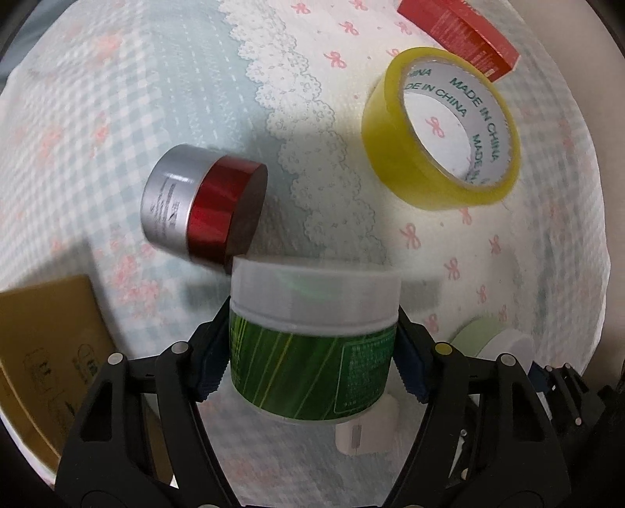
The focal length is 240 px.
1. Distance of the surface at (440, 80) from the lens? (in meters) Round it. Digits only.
0.12
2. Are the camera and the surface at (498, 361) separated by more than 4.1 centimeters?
Yes.
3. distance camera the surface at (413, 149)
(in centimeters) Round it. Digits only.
9
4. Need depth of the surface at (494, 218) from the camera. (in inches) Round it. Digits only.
6
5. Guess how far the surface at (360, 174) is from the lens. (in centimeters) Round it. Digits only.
13
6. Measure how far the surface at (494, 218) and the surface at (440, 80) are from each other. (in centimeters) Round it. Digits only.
11
